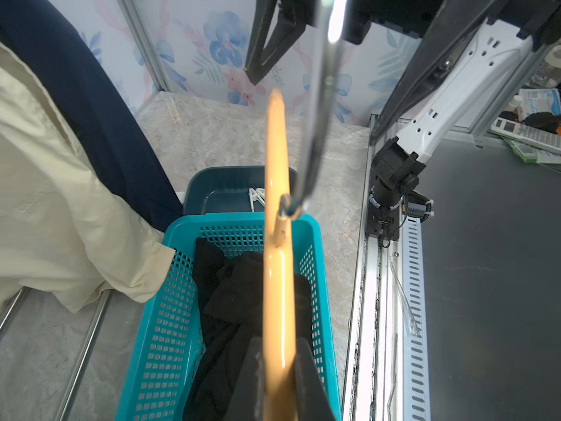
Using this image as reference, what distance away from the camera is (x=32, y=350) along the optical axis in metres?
0.407

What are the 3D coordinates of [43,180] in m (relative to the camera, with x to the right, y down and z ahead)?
(-0.232, -0.027, 0.239)

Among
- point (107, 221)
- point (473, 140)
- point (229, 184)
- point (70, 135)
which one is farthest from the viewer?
point (473, 140)

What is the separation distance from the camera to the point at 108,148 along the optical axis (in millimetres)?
283

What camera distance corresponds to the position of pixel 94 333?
417 millimetres

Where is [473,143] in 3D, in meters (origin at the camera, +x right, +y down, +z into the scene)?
(0.551, -0.178, 0.658)

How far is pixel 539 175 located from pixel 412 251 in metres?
0.439

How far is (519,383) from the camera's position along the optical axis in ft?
1.188

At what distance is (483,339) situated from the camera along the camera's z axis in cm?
39.8

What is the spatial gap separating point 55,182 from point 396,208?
0.557 metres

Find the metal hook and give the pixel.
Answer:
(316,120)

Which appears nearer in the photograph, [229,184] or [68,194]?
[68,194]

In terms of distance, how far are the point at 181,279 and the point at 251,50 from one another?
0.355 metres

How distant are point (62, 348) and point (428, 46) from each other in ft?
2.003

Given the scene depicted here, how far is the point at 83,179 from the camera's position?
9.07 inches

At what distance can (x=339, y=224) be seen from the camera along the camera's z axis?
528mm

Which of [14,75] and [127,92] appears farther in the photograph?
[127,92]

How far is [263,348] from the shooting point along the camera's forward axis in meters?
0.084
